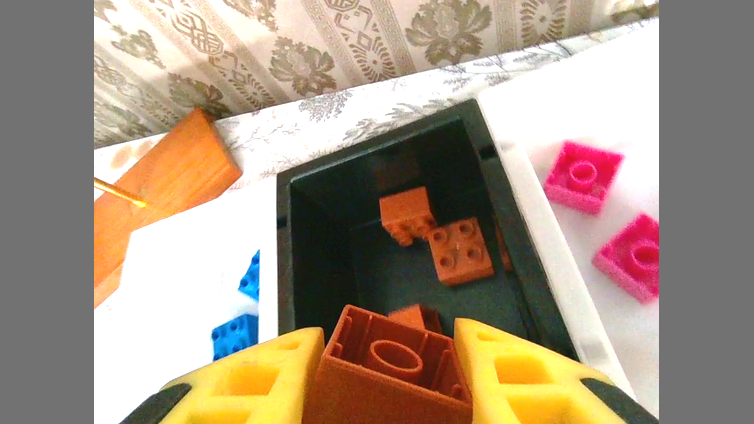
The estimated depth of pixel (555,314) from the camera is 12.2 cm.
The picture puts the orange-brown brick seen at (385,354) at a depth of 8.0 cm.
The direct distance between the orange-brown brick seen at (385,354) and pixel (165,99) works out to 43.3 cm.
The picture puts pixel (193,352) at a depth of 24.1 cm.
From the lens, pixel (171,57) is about 33.6 cm away.
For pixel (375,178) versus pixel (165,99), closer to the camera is pixel (375,178).
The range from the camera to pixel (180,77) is 36.0 cm.
